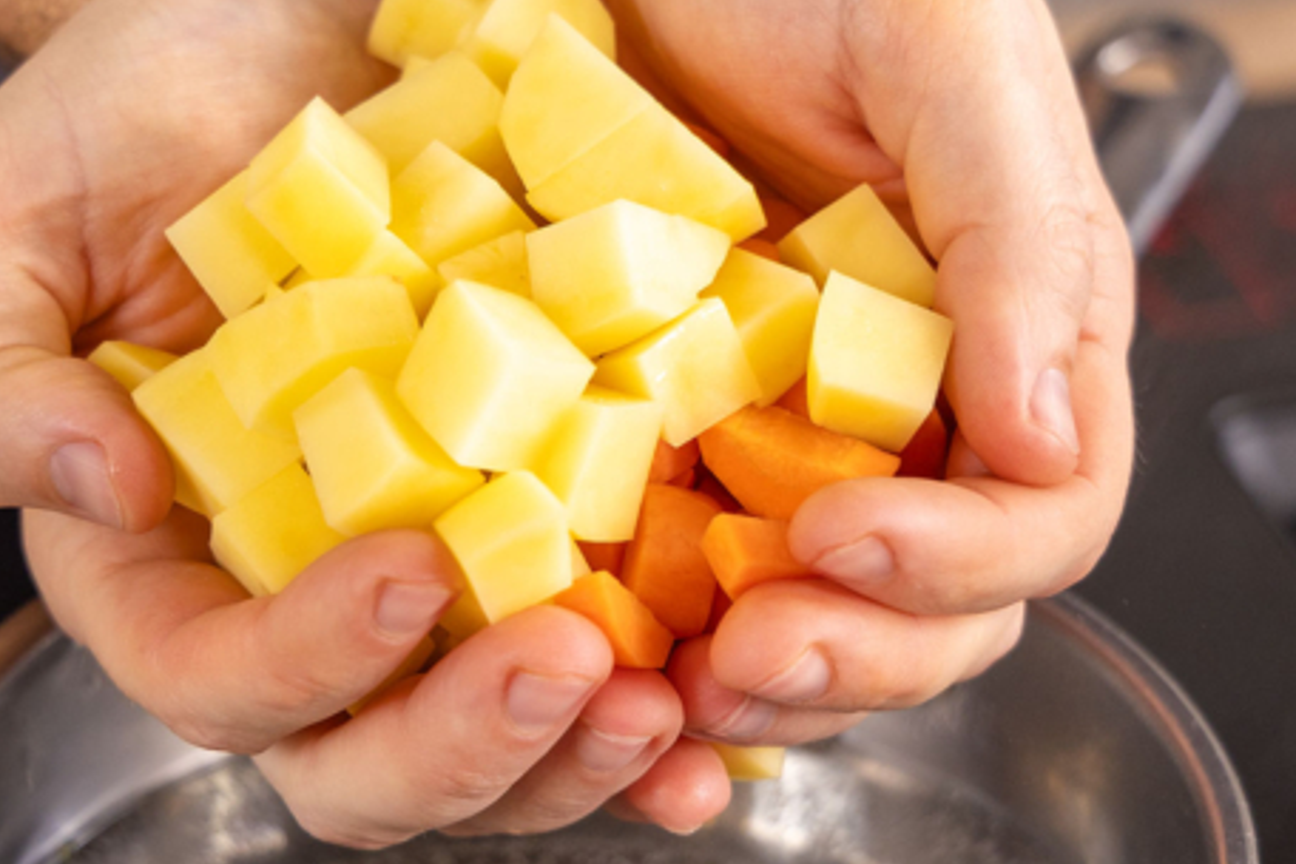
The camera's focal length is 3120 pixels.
**Determine whether the orange carrot piece seen at [785, 459] is narrower than 2.8 cm.**
yes

**At what distance from the camera does the orange carrot piece seen at [785, 459] appear? No need to be exact.**
40 cm

